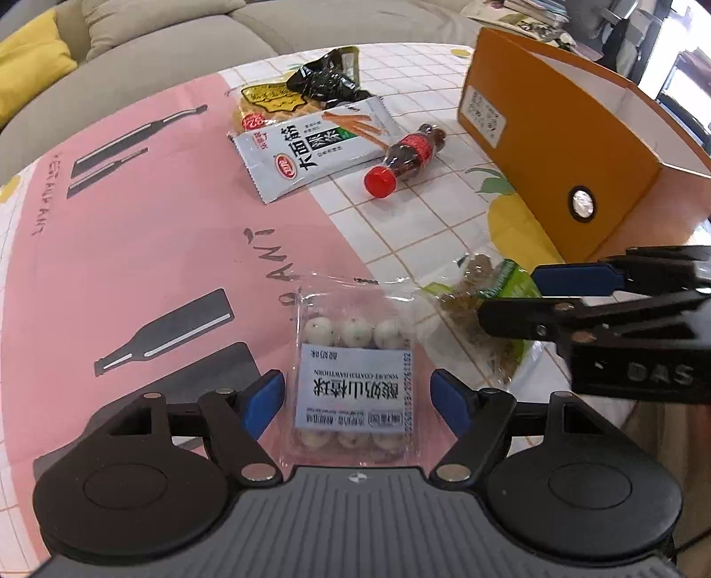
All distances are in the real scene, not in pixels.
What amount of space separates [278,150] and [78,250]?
18.3 centimetres

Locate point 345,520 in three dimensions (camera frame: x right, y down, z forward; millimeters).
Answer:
(-2, 39, 48)

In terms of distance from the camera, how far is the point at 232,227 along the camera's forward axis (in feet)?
0.696

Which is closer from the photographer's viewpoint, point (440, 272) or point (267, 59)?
point (440, 272)

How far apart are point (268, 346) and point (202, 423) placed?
8.9cm

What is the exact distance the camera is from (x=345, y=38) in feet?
1.522

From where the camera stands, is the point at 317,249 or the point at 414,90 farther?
the point at 414,90

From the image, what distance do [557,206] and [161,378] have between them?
11.49 inches

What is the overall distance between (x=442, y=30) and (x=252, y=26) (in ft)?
1.385

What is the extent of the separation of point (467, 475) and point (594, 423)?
0.143 ft

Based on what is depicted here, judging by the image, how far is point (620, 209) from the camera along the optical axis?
0.158 m

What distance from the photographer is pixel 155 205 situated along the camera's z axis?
22.0 centimetres

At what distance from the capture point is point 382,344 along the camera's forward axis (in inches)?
5.94

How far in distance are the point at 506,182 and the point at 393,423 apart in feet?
0.768

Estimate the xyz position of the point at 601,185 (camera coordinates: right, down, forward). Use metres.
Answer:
(0.162, -0.074, 0.168)

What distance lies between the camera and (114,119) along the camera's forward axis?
301mm

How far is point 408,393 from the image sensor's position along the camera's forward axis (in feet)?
0.460

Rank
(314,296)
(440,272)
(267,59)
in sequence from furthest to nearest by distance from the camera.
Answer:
1. (267,59)
2. (440,272)
3. (314,296)

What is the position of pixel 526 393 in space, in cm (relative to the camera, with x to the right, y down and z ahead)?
(9.7, 5.5, 16.8)

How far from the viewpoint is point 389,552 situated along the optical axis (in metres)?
0.041

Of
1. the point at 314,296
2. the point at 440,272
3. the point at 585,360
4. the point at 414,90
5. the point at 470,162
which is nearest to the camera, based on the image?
the point at 585,360

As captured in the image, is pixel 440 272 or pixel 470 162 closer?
pixel 440 272

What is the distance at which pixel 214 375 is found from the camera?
0.161 metres
